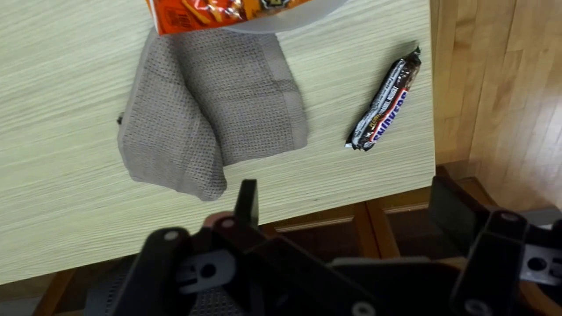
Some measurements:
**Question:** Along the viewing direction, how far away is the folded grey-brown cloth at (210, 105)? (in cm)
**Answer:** 36.9

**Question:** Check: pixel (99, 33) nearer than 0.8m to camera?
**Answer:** yes

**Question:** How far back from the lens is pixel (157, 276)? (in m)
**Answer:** 0.090

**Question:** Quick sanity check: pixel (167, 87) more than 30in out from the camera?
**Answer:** no

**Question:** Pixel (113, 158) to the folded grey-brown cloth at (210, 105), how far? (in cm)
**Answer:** 17.8

